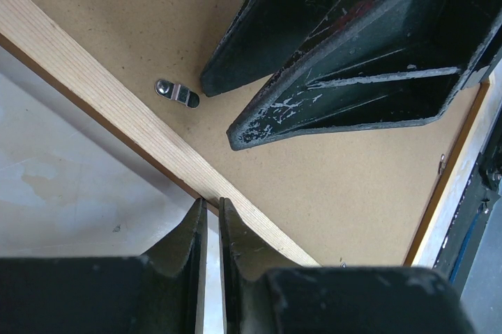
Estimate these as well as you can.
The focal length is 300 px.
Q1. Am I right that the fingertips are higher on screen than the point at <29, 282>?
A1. Yes

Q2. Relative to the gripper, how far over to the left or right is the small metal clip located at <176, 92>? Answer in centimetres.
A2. Left 1.7 cm

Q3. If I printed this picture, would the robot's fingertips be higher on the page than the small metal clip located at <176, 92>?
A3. No

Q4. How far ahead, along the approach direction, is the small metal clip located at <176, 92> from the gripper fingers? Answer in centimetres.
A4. 3.3 cm

